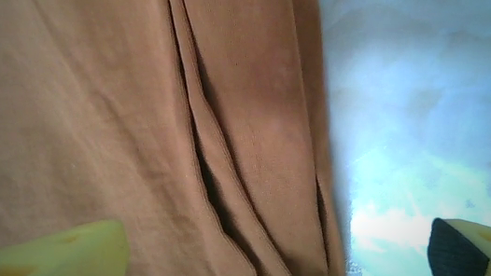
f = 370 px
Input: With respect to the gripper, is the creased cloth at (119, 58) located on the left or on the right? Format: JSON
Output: {"estimate": "left"}
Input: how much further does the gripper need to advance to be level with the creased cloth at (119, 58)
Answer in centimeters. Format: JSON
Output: {"estimate_cm": 11.1}
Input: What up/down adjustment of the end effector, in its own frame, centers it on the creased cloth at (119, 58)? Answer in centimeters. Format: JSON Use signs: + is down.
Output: {"down_cm": -0.9}
